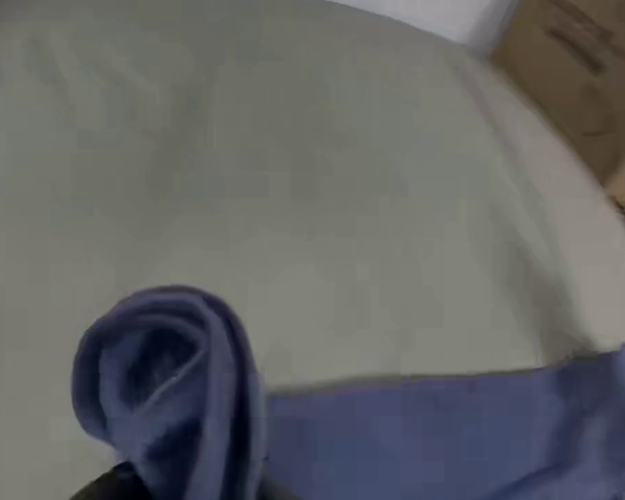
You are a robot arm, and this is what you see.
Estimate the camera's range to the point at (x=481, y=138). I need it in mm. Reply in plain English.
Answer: About 612 mm.
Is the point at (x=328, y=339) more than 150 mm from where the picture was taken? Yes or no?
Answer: yes
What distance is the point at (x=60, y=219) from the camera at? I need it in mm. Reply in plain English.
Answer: Looks like 261 mm.
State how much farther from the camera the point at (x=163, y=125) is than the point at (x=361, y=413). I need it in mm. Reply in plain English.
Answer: Depth difference is 122 mm.
